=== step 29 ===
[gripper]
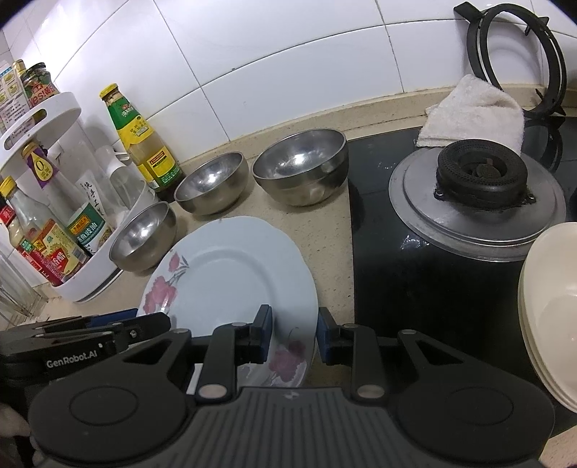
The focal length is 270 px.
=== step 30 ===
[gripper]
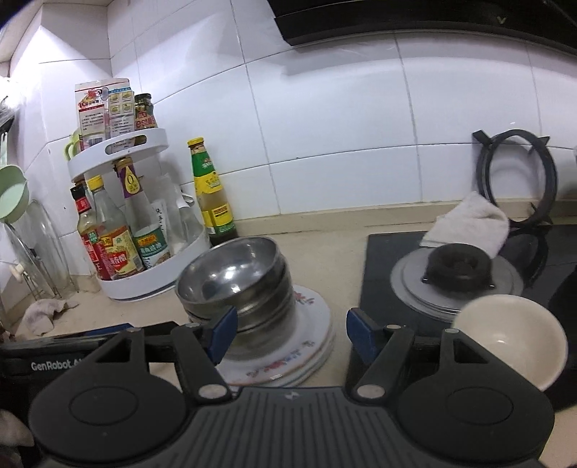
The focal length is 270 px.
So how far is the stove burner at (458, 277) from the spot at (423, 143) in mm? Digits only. 322
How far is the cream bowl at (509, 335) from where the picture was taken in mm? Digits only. 189
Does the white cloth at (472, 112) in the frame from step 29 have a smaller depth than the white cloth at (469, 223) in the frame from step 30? Yes.
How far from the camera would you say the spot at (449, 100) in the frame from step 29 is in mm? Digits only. 306
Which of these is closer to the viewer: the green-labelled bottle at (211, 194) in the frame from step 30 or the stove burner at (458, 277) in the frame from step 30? stove burner
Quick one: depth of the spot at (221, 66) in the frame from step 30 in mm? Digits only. 506
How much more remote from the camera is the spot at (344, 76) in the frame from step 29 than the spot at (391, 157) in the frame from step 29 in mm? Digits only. 54
